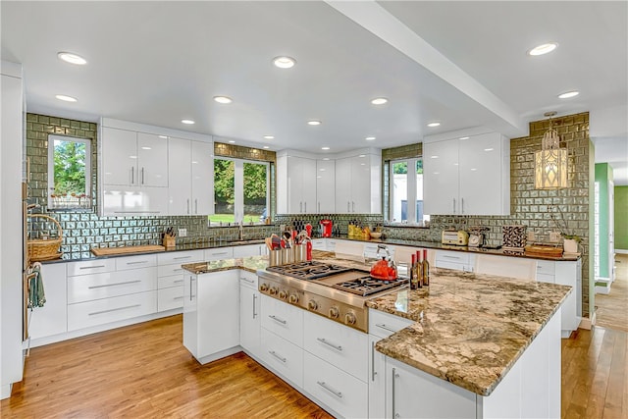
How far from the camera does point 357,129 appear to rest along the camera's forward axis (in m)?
4.23

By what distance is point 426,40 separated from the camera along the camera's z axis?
80.8 inches

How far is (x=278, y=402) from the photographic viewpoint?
2.27 metres

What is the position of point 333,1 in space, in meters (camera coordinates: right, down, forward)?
(0.09, -0.93, 1.41)

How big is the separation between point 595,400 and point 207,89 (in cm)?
396

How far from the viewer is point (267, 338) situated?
8.72 ft

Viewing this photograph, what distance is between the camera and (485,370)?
1.01 m

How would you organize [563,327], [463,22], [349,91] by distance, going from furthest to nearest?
[563,327] → [349,91] → [463,22]

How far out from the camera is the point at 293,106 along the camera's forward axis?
328 centimetres

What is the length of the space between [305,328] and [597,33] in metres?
2.70

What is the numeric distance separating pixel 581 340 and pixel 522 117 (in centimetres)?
254

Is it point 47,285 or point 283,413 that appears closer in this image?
point 283,413

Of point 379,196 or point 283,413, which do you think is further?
point 379,196

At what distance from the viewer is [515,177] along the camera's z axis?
4148 millimetres

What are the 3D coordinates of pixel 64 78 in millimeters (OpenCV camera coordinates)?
(-2054, -1081, 2584)

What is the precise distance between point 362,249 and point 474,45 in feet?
9.74

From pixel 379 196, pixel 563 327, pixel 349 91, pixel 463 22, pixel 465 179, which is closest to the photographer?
pixel 463 22

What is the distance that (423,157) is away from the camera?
187 inches

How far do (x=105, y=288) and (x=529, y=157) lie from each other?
17.7 ft

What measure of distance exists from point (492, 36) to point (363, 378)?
226 cm

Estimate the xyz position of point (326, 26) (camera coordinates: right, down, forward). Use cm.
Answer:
(6, -92, 158)

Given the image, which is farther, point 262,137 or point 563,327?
point 262,137

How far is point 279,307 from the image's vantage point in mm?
2523
